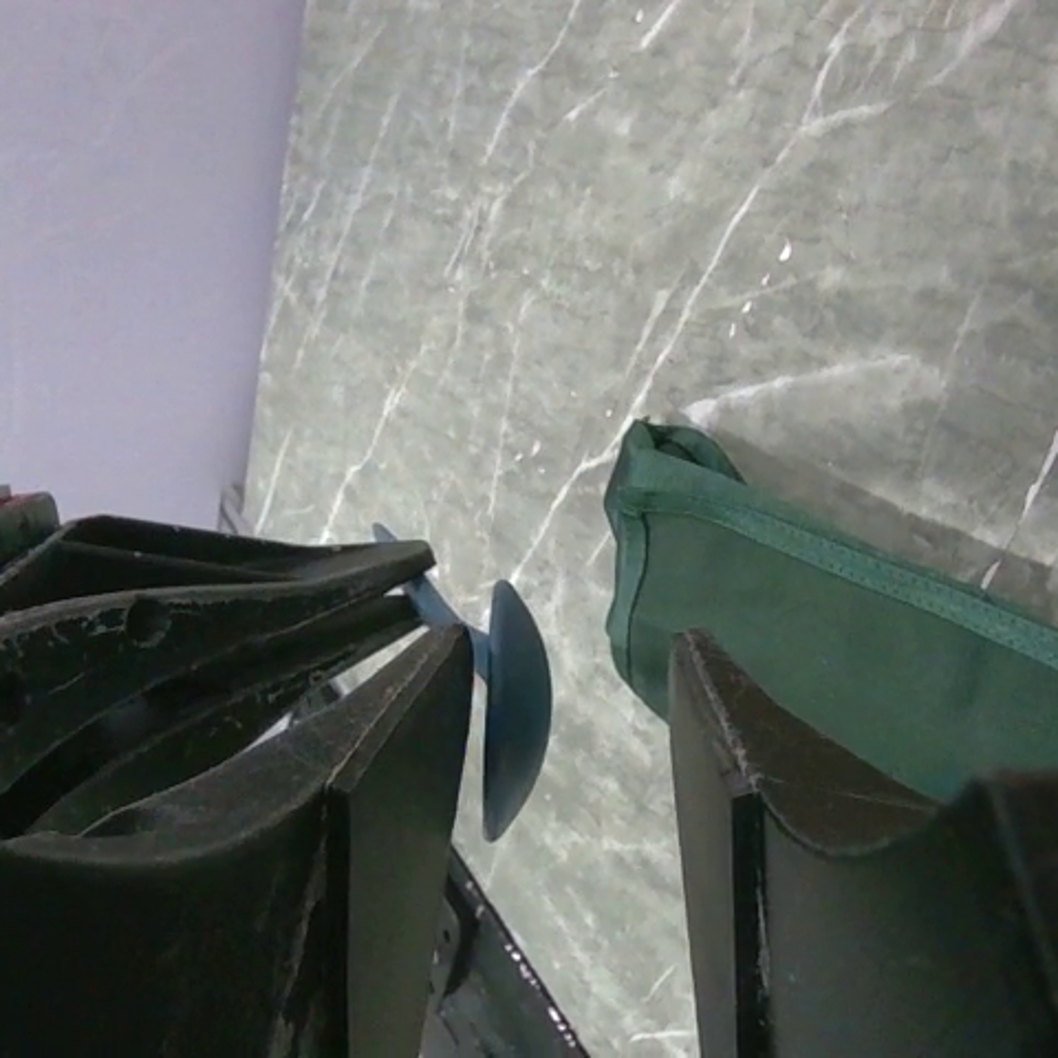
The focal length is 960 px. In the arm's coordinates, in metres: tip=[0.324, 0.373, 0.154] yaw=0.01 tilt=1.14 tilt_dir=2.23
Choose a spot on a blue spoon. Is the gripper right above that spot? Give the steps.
Blue spoon: at (510, 649)
Going straight down, the gripper lands at: (1038, 582)
Gap right in the picture ≈ -0.011 m
Gap up in the picture ≈ -0.002 m
Picture right, in the arm's axes = (cos(yaw), sin(yaw)) = (cos(0.01), sin(0.01)) = (1.000, 0.010)
Picture up, in the arm's axes = (-sin(yaw), cos(yaw)) = (-0.010, 1.000)
Move = gap right · picture right + gap up · picture up = -0.011 · (1.000, 0.010) + (-0.002) · (-0.010, 1.000) = (-0.011, -0.002) m
Target = tip + move = (0.324, 0.373) + (-0.011, -0.002) = (0.313, 0.371) m
Distance to move = √((-0.011)² + (-0.002)²) = 0.011 m
Lined up (within 0.02 m)? 0.011 < 0.02, so yes
